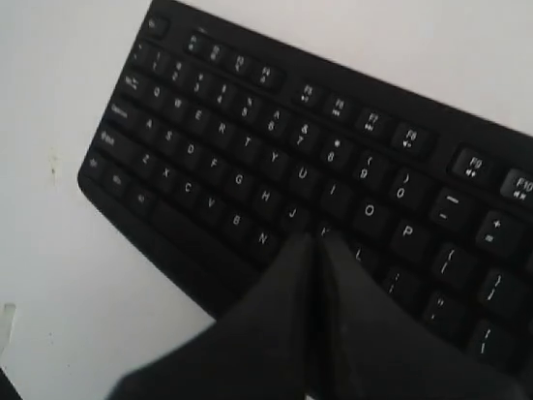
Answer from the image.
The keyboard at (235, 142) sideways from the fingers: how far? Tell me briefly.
Something like 39 millimeters left.
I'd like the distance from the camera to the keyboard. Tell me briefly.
Roughly 250 millimeters from the viewpoint.
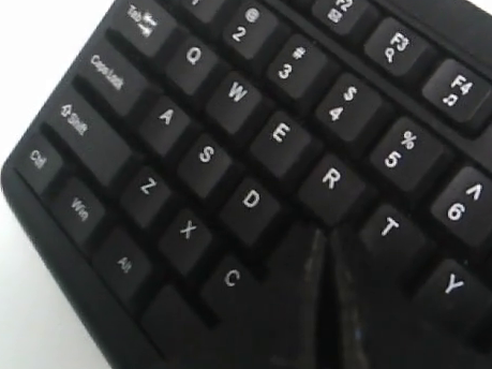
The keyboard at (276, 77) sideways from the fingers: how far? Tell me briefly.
Something like 13 millimeters left.
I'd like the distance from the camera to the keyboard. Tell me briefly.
Roughly 144 millimeters from the viewpoint.
